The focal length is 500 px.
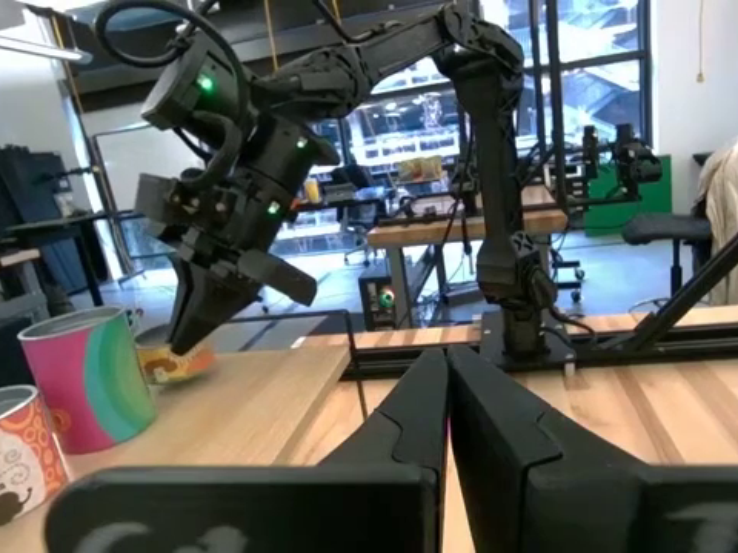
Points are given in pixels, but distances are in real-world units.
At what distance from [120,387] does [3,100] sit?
4884 millimetres

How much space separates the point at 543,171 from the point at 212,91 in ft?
8.222

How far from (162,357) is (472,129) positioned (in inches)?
16.73

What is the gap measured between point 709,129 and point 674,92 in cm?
38.5

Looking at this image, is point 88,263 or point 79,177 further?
point 79,177

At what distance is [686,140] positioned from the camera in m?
3.667

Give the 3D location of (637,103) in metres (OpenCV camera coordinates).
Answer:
(2.146, -1.383, 3.852)

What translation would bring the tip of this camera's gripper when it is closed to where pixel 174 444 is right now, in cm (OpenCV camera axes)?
(-14.3, 9.0, 22.3)

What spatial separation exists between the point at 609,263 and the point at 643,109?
4.255 ft

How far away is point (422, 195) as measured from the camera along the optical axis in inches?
103.80

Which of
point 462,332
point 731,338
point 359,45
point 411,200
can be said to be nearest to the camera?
point 359,45

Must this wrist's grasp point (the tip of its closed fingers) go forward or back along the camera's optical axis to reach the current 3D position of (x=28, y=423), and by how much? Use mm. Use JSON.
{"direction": "forward", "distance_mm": 182}

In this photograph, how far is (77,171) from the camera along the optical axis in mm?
4506

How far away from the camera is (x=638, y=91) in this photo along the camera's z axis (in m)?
3.831

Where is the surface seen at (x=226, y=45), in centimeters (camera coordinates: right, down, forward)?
(-10.9, -17.7, 38.9)

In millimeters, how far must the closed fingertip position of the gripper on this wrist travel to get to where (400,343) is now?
682

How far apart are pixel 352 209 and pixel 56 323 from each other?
3.411 m

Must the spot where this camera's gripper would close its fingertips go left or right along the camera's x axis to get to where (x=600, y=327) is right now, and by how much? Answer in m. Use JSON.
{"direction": "right", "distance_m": 0.323}

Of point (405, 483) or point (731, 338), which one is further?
point (731, 338)

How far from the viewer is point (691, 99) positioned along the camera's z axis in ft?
11.821

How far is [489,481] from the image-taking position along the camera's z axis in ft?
0.233

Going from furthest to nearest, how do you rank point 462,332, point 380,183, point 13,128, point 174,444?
point 13,128 > point 380,183 > point 462,332 > point 174,444

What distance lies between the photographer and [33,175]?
4188mm

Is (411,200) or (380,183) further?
(380,183)

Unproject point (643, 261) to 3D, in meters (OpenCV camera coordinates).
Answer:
(2.052, -0.109, 3.597)

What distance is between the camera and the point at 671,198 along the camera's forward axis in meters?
3.770

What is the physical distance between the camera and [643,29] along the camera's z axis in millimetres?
3734
